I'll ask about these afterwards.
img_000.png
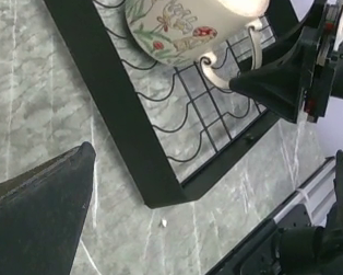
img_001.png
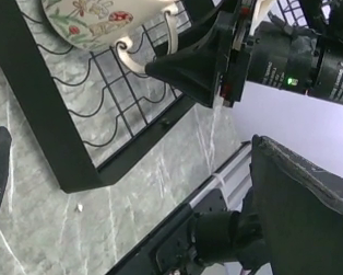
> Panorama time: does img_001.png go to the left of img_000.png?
No.
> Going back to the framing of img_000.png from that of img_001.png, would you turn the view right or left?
Left.
